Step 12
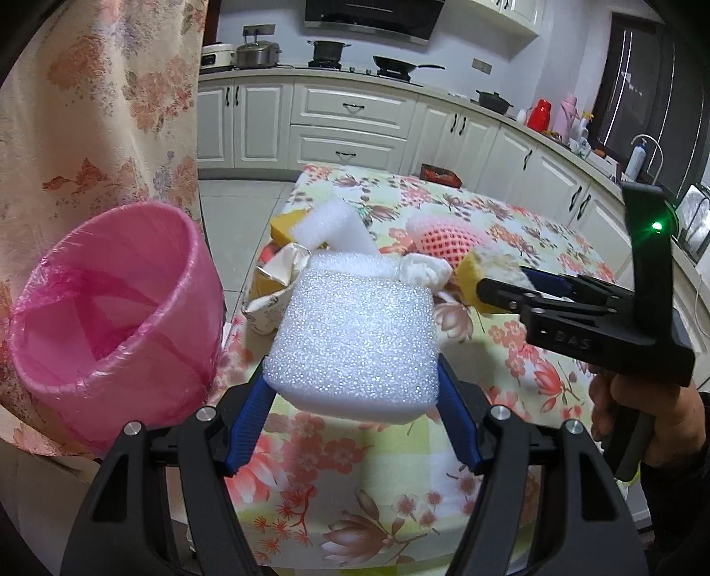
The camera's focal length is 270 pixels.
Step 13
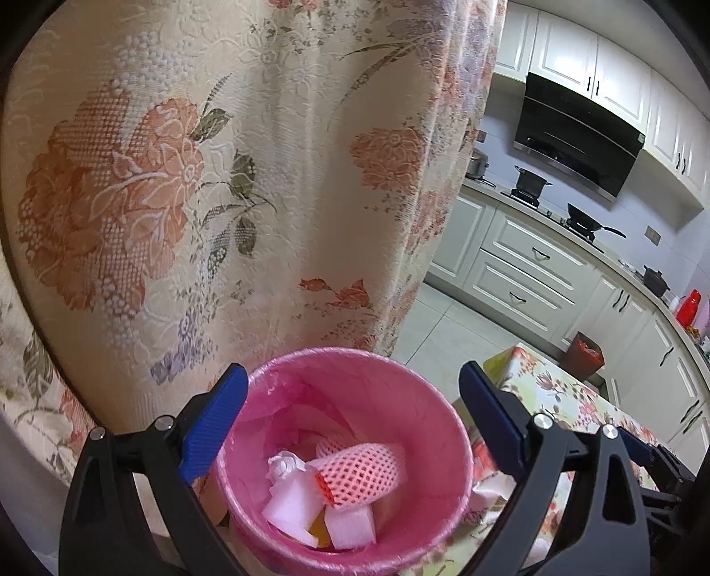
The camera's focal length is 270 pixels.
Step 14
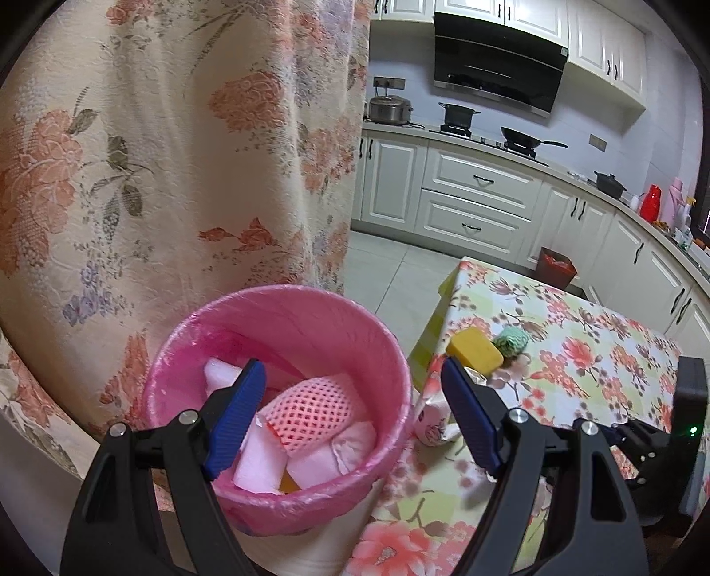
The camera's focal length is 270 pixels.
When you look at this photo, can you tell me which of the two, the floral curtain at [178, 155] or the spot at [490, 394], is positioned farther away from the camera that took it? the floral curtain at [178, 155]
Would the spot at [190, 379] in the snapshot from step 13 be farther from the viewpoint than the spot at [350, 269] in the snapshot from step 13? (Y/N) N
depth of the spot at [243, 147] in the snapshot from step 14 about 9.2 in
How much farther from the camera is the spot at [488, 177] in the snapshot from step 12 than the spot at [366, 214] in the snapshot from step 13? 52.1 in
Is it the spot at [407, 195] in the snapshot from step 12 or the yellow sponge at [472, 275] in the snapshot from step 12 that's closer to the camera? the yellow sponge at [472, 275] in the snapshot from step 12
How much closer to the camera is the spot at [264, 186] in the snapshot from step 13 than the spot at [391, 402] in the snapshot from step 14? 2.4 in
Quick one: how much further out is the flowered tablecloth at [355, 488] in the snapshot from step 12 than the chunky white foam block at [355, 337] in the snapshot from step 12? about 2.0 in
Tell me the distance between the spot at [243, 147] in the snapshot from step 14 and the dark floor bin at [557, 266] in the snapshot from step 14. about 66.2 in
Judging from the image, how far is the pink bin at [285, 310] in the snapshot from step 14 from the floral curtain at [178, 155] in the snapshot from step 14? about 8.3 in
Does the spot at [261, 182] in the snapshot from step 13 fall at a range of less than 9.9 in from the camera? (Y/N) Y
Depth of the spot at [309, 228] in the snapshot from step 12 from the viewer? about 10.1 in
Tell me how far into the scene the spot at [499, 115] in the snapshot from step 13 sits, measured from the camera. about 61.3 in
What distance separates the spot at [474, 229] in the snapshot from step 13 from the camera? about 61.1 in
